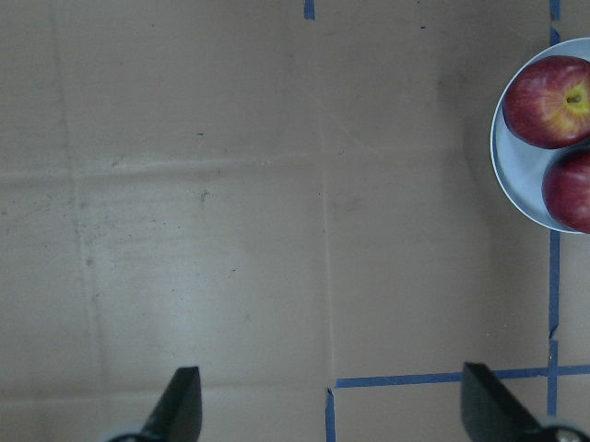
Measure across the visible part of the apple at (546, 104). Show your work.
Real span ≈ 7.7 cm
Edges: (546, 57), (546, 148)
Apparent span = 148 - 57 = 91 px
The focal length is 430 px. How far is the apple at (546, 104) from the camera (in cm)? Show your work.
Depth = focal length * real span / apparent span = 430 * 7.7 / 91 = 36.4 cm
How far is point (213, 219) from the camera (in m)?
0.436
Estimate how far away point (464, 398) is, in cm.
14.4
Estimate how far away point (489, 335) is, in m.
0.444
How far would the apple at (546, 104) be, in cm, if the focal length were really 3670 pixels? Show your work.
Depth = focal length * real span / apparent span = 3670 * 7.7 / 91 = 310.5 cm
